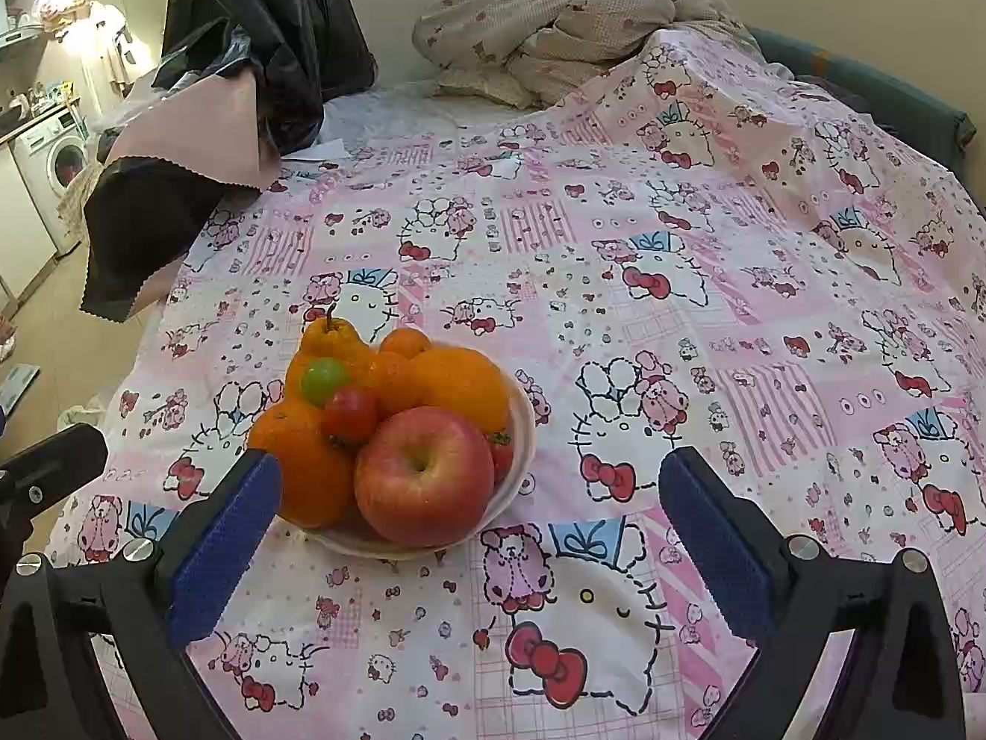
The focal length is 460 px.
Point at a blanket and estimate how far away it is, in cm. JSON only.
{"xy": [519, 38], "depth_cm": 93.9}
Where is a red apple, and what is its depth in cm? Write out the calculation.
Position in the image: (423, 473)
Opposite edges: (354, 477), (493, 477)
Size in the image = 493 - 354 = 139 px
Real size ≈ 7.6 cm
Depth = focal length * real size / size in the image = 460 * 7.6 / 139 = 25.2 cm
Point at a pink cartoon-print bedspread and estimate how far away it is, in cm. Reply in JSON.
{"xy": [701, 254], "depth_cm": 46.8}
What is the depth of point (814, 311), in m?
0.378
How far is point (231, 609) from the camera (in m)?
0.231
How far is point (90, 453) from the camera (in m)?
0.110
